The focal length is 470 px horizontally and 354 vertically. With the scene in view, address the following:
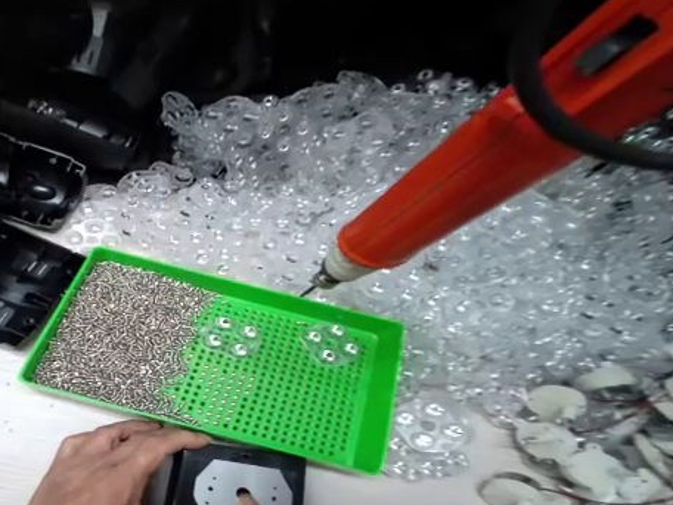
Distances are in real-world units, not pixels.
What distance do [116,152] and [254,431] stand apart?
0.306 metres

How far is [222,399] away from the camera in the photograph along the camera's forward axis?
0.315 m

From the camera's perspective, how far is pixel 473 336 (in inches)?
15.95

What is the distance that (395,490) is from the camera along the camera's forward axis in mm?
342

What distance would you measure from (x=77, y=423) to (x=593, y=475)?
0.357 metres

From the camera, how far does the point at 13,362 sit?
0.274 meters

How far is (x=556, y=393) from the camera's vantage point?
0.403 metres

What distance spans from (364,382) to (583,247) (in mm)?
227

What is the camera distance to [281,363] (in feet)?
1.158

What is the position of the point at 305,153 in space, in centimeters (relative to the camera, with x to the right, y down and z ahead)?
(-2.8, -10.2, 42.1)

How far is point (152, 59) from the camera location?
392 mm

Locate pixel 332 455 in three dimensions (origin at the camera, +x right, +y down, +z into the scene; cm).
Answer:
(0.4, 18.4, 32.5)

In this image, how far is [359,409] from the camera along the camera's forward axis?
0.359 m

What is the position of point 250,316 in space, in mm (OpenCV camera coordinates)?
(-60, 62, 368)

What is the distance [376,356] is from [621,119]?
0.276 m

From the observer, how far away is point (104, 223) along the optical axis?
36.6 centimetres
